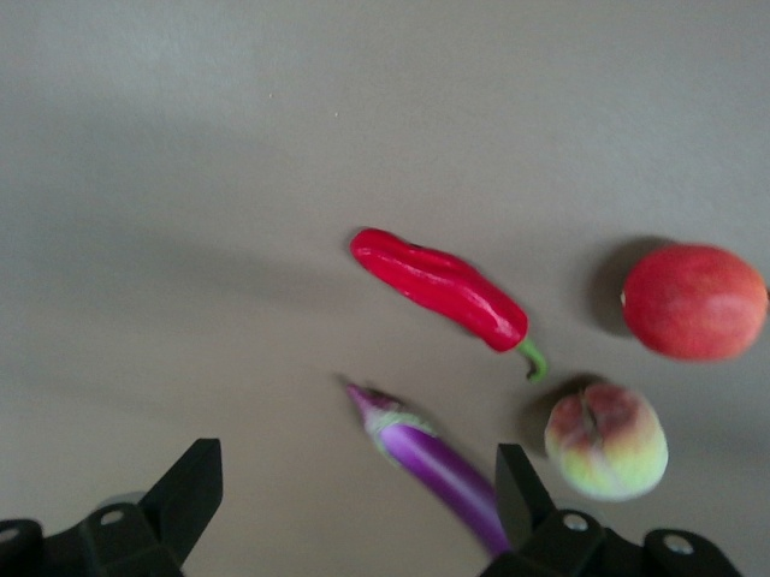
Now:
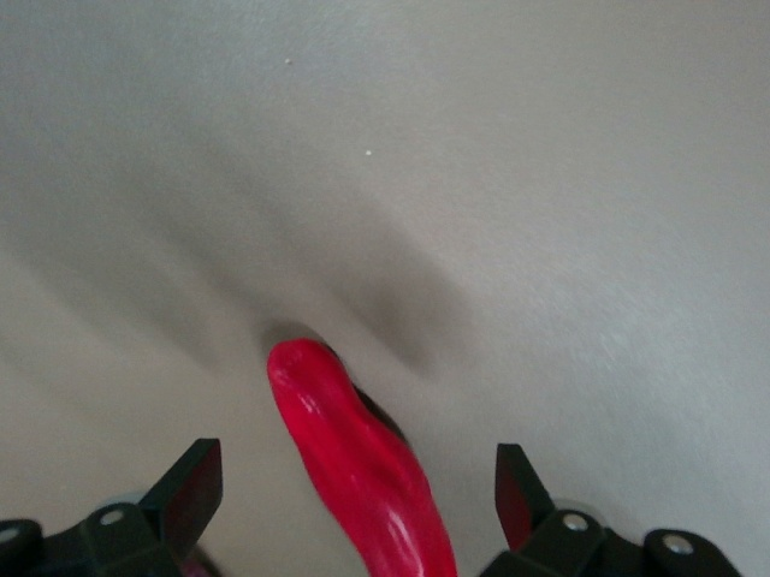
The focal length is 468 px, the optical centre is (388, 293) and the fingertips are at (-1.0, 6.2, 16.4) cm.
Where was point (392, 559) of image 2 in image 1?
[475, 311]
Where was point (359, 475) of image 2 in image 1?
[434, 278]
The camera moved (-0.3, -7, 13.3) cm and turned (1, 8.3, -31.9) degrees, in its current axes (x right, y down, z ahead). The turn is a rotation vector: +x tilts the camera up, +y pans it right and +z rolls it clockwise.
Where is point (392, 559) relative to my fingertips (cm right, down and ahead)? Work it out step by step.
Same point in image 1: (475, 311)
Lens distortion: small
Without the rotation = (475, 311) rotated by (-1, -8.3, 31.9) degrees = (385, 343)
Parallax in y = 343 - 559 = -216 px
Pixels from centre = 343 - 293 = 50 px
Depth = (focal length * move down - pixels from centre * move ahead) / parallax = (468 * (-7) - 50 * 13.3) / (-216) = (-3276 - 665) / (-216) = -3941 / (-216) = 18.2 cm
Right of the camera ≈ 0.2 cm
Down from the camera ≈ 10.5 cm
Offset = (right, down, depth) - fingertips = (0.2, 10.5, 18.2) - (-1.0, 6.2, 16.4) = (1.2, 4.3, 1.8) cm
Is that point where the fingertips would close? no
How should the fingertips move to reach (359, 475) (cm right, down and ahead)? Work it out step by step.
Same point in image 1: (434, 278)
Lens distortion: small
Without the rotation = (434, 278) rotated by (-1, -8.3, 31.9) degrees = (368, 294)
Parallax in y = 294 - 475 = -181 px
Pixels from centre = 294 - 293 = 1 px
Depth = (focal length * move down - pixels from centre * move ahead) / parallax = (468 * (-7) - 1 * 13.3) / (-181) = (-3276 - 13.3) / (-181) = -3289.3 / (-181) = 18.2 cm
Right of the camera = (x - centre x) * depth / focal length = (359 - 388) * 18.2 / 468 = -1.1 cm
Down from the camera = (y - centre y) * depth / focal length = (475 - 293) * 18.2 / 468 = 7.1 cm
Offset = (right, down, depth) - fingertips = (-1.1, 7.1, 18.2) - (-1.0, 6.2, 16.4) = (-0.1, 0.9, 1.8) cm
Is that point where the fingertips would close? no
